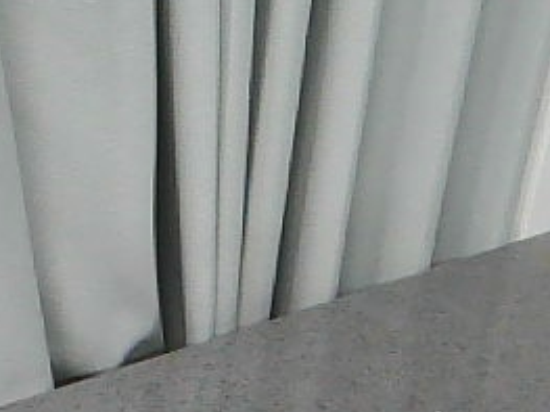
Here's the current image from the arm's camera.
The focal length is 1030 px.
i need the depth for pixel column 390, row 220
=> The camera is 87.1 cm from pixel column 390, row 220.
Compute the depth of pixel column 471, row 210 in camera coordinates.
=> About 93.8 cm.
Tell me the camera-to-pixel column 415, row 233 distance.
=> 88.7 cm, roughly.
